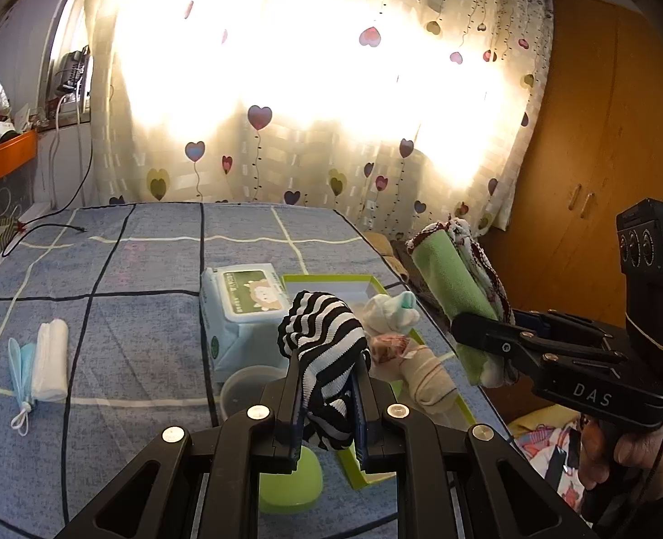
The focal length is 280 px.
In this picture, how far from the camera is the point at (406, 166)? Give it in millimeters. about 858 millimeters
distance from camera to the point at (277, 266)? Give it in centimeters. about 44.2 centimeters
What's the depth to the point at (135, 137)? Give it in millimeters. about 454 millimeters
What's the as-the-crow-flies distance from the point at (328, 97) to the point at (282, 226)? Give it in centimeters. about 36.7 centimeters
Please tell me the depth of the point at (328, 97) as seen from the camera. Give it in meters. about 0.620 meters
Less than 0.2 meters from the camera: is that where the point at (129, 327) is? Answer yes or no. no
